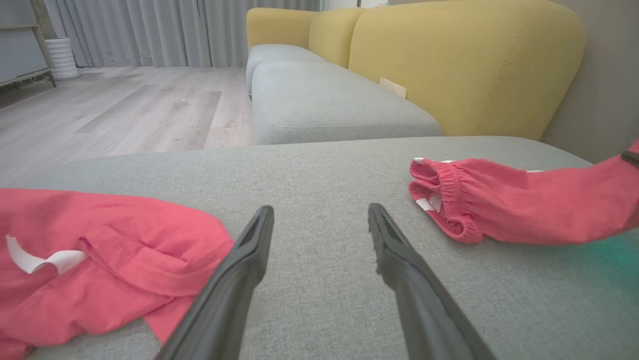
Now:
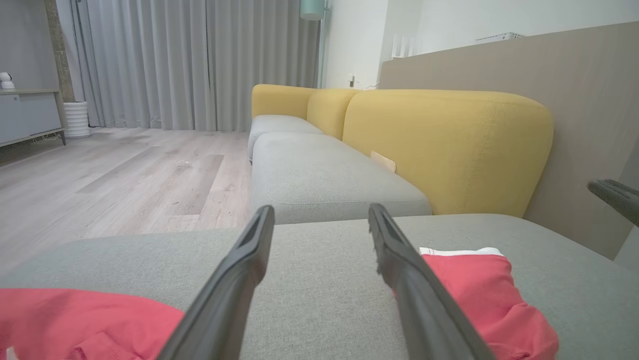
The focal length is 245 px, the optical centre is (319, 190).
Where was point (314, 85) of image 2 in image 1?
[316, 7]
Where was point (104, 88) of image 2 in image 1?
[85, 21]
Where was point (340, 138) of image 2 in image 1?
[346, 66]
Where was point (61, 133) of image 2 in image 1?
[48, 74]
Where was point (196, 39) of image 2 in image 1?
out of view
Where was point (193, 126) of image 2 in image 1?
[186, 62]
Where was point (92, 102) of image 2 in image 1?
[76, 39]
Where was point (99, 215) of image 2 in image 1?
[101, 154]
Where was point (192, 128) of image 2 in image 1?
[185, 64]
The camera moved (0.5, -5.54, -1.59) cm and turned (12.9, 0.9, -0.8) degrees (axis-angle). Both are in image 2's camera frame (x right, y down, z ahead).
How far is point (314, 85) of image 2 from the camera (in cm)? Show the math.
In image 1: (316, 7)
Lens distortion: small
Without the rotation = (316, 7) rotated by (-12.9, -0.9, 0.8) degrees = (315, 82)
Disparity in y = 82 - 85 = -3 px, too small to triangulate
Depth by eye ~ 360.1 cm
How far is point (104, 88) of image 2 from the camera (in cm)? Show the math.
In image 1: (85, 21)
Lens distortion: too large to triangulate
Depth by eye ~ 295.5 cm
